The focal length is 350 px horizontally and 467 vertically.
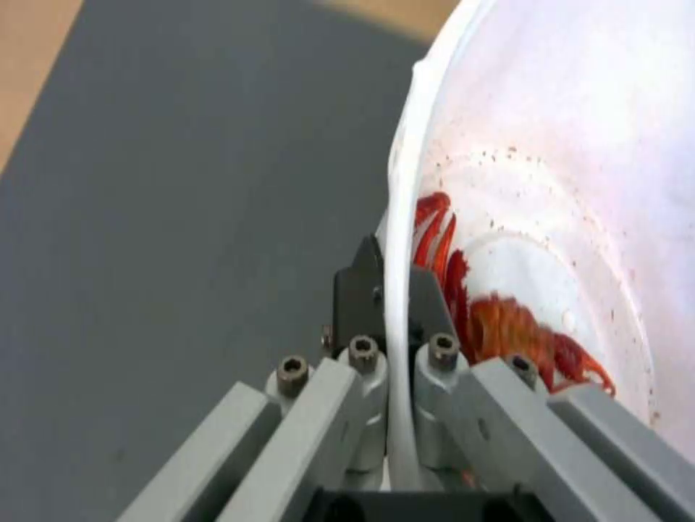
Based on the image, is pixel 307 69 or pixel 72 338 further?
pixel 307 69

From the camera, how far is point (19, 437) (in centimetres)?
20.2

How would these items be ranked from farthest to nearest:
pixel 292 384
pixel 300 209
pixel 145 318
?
pixel 300 209 > pixel 145 318 > pixel 292 384

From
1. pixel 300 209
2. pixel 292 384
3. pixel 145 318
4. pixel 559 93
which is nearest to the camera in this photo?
pixel 292 384

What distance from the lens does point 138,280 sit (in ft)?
0.785

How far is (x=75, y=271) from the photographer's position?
0.232m

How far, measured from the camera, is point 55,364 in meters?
0.215

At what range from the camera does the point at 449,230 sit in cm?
19.6

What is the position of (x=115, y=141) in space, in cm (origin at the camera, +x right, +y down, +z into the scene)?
(-17.4, -6.8, 26.2)

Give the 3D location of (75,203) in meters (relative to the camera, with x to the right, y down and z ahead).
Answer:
(-0.190, -0.031, 0.243)

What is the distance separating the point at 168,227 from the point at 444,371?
0.224m

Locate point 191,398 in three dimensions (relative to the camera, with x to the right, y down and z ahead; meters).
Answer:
(-0.102, 0.066, 0.228)

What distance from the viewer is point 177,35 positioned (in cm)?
30.0

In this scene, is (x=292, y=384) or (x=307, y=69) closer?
(x=292, y=384)

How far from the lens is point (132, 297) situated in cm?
23.6

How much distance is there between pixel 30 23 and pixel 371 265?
1.062 ft

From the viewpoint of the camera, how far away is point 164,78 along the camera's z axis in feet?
0.938

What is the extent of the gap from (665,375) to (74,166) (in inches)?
15.57

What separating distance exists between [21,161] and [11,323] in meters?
0.088

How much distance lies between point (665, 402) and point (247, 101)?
32.8 cm

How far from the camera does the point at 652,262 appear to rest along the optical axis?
8.05 inches

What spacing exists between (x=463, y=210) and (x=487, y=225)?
0.054ft

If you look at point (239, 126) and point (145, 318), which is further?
point (239, 126)
